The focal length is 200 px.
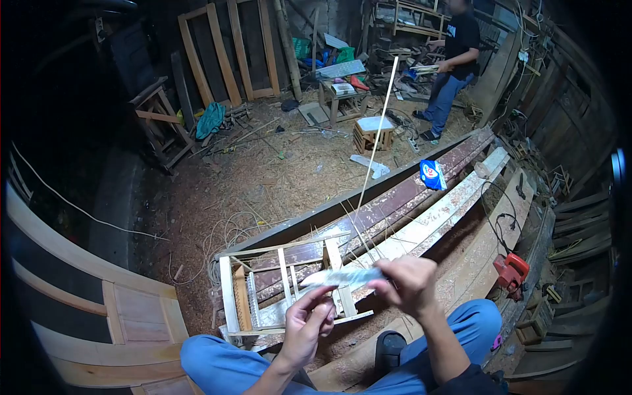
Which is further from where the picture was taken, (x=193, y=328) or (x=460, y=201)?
(x=193, y=328)

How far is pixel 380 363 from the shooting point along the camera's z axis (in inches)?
18.99

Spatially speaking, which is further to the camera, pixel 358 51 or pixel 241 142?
pixel 358 51

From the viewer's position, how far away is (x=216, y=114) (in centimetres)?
178.2

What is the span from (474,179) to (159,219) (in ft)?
7.63

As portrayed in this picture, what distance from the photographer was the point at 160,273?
1116 millimetres

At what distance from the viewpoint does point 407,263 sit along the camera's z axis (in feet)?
0.87

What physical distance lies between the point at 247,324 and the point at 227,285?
0.490 ft

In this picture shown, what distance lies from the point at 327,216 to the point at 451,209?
578 millimetres

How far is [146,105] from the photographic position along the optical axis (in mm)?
1258

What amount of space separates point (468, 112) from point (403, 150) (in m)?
1.58

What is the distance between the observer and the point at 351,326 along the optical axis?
869 mm

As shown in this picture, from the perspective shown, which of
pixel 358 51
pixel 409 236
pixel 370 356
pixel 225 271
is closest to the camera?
pixel 225 271

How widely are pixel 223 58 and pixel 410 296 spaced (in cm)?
269.1

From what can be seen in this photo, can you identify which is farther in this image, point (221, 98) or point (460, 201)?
point (221, 98)

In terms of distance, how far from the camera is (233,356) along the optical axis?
0.27 meters

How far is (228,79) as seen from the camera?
1941mm

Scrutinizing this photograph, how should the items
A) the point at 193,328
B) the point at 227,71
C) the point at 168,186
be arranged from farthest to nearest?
the point at 227,71 → the point at 168,186 → the point at 193,328

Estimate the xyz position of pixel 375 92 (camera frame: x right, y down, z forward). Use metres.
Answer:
(0.688, -1.266, 2.052)

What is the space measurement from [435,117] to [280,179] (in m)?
1.57

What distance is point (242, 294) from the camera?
0.51 meters

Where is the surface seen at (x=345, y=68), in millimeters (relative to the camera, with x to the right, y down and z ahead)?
(363, -1686, 2178)

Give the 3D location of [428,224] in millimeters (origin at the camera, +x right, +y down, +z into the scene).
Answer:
(464, 100, 746)
